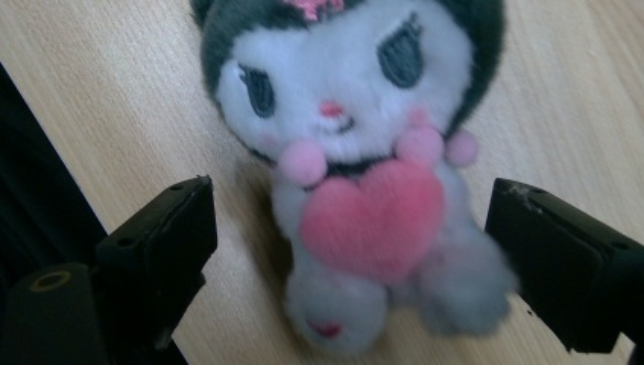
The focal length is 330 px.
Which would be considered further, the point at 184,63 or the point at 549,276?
the point at 184,63

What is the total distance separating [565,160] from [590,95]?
0.076 ft

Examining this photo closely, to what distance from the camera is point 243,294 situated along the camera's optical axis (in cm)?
12.2

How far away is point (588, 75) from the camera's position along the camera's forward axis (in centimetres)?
11.1

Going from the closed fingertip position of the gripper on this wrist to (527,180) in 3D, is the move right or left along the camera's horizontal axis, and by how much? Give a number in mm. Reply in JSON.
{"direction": "right", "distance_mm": 64}

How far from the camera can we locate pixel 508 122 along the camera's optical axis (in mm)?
113

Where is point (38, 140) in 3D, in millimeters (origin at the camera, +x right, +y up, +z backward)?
(-135, 20, -156)

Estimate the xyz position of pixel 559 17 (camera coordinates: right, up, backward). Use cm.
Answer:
(7.9, 5.5, -10.9)

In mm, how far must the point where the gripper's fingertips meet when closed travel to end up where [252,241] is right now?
36

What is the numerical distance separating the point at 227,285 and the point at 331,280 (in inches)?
2.41

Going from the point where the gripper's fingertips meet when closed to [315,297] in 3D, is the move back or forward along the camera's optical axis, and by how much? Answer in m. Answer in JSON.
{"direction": "back", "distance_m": 0.036}

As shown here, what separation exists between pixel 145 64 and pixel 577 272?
13.4 centimetres

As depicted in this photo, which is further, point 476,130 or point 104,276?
point 476,130

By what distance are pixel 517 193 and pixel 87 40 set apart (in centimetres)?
14.1

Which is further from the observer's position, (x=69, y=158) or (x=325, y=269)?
(x=69, y=158)

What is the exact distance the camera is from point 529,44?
0.110 meters

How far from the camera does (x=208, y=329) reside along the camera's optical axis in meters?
0.124

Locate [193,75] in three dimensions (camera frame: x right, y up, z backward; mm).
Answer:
(-43, 37, -112)

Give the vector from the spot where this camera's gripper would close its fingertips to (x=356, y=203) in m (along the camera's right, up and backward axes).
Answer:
(-0.001, 0.004, 0.039)

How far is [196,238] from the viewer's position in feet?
0.272

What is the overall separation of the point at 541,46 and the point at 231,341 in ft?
0.498

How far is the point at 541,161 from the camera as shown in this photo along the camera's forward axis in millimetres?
114

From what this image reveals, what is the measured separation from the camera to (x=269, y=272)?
121 millimetres

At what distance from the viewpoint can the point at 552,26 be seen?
0.109 meters

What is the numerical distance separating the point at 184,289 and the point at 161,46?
0.082 m
